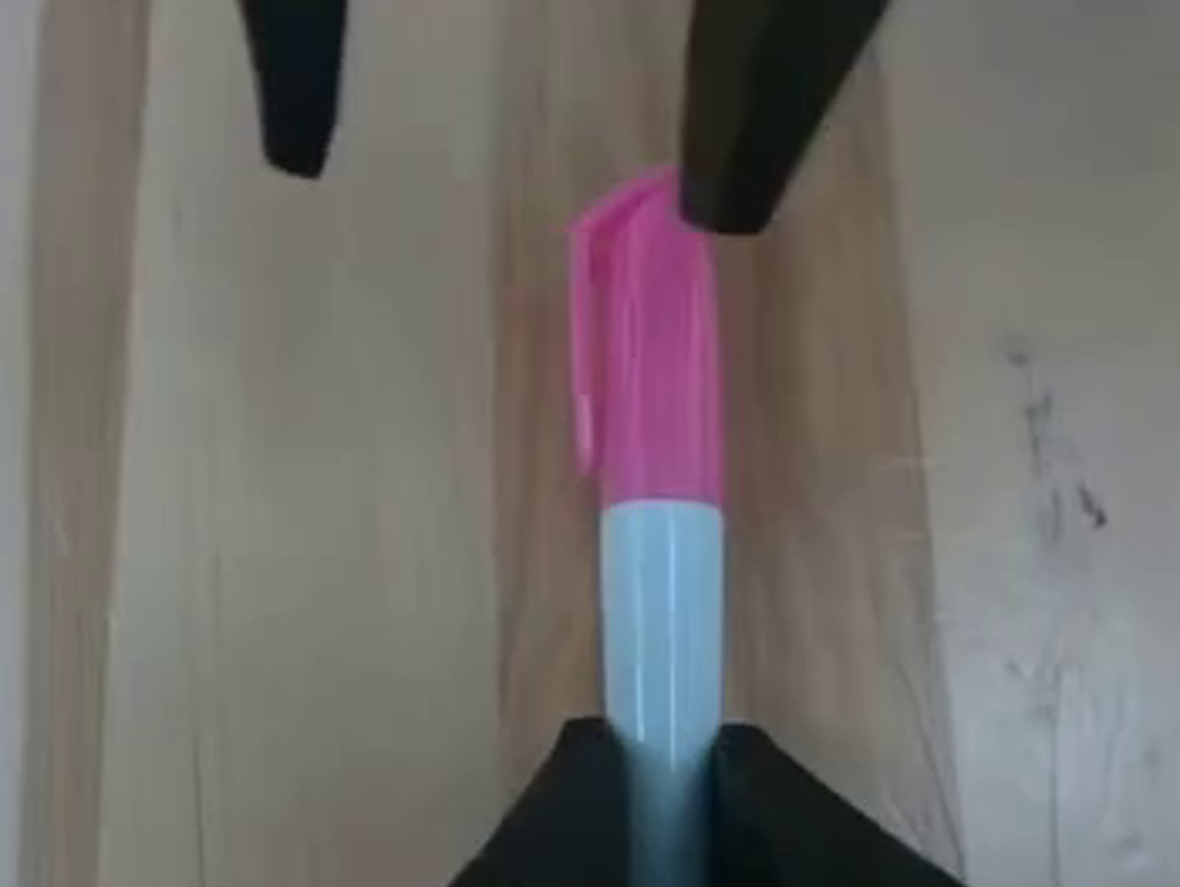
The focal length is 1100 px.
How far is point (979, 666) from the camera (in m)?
0.10
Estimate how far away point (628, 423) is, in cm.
10.3
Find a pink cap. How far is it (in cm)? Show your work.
Position in the image: (642, 254)
Edge pixels: (571, 337), (716, 337)
Apparent size = 716 − 571 = 145 px
Actual size ≈ 1.5 cm
Depth = focal length × actual size ÷ apparent size = 1100 × 1.5 ÷ 145 = 11.4 cm
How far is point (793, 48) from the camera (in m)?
0.07
